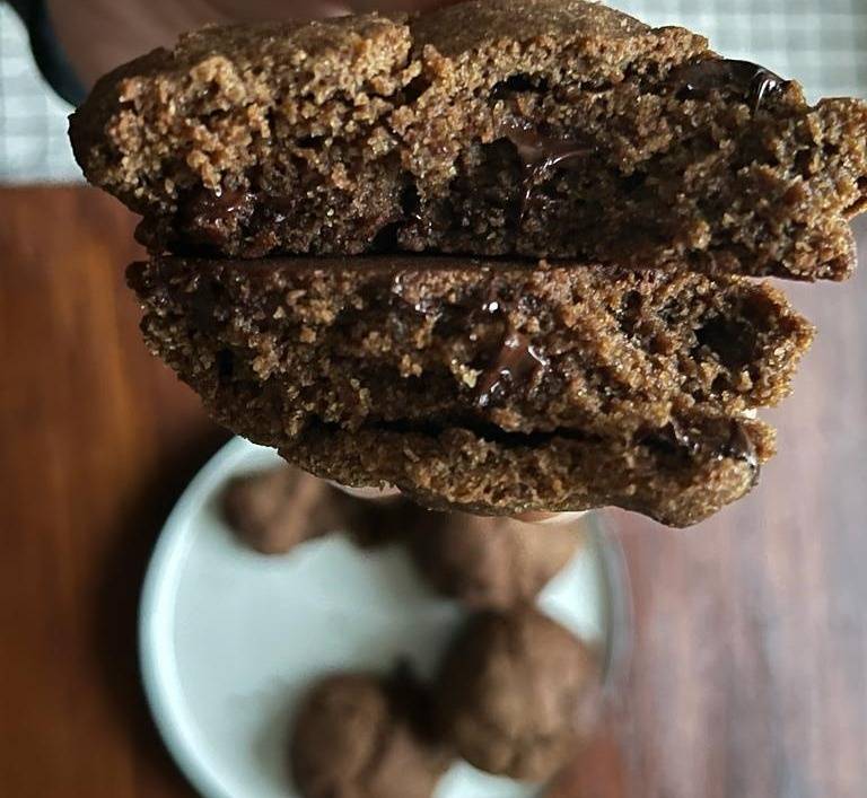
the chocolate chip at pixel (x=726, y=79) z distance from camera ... 18.6 cm.
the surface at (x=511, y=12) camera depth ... 19.0 cm.
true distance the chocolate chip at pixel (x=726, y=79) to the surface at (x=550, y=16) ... 2.2 cm.
